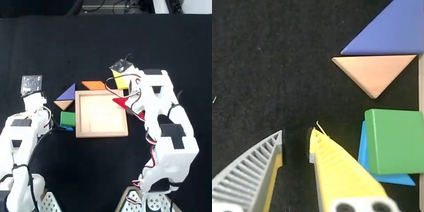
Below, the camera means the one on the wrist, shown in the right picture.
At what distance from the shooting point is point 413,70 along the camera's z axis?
139mm

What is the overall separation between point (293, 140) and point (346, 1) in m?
0.090

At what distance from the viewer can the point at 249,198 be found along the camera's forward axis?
78 mm

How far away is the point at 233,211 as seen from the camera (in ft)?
0.221

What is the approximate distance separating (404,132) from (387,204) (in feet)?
0.213

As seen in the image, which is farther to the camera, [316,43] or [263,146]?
[316,43]

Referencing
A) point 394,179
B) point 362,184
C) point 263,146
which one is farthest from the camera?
point 394,179

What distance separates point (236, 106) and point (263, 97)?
0.017 metres

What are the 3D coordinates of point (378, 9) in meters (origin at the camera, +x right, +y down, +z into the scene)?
(0.036, -0.059, 0.137)

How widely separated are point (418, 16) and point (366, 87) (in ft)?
0.170

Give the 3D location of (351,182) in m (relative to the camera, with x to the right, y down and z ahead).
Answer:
(0.013, 0.029, 0.086)

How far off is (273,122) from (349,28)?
0.074m

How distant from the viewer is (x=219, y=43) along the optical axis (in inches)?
5.03

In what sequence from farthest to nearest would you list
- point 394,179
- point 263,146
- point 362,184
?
point 394,179 → point 263,146 → point 362,184

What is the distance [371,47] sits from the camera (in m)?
0.131

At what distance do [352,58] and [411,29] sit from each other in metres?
0.039

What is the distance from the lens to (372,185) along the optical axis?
8.4 cm

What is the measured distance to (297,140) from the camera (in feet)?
0.438

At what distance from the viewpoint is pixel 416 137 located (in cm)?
13.2

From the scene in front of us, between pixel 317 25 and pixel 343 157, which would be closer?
pixel 343 157

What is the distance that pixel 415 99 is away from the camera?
0.460 feet

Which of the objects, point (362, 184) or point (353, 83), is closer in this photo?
point (362, 184)

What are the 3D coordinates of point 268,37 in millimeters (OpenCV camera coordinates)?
(-30, -42, 131)
